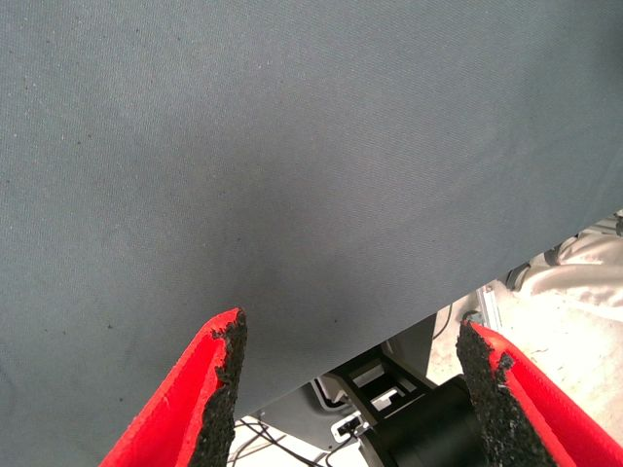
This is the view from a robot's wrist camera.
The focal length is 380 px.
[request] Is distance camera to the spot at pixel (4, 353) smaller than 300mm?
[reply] yep
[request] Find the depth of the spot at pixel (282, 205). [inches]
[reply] The spot at pixel (282, 205) sits about 7.2in away.
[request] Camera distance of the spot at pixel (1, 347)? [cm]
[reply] Somewhere near 15.7cm.
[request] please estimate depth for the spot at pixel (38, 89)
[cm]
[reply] 14.2cm, roughly.
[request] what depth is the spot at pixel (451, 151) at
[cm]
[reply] Looks like 20.5cm.
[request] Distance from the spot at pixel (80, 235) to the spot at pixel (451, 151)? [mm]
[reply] approx 184mm
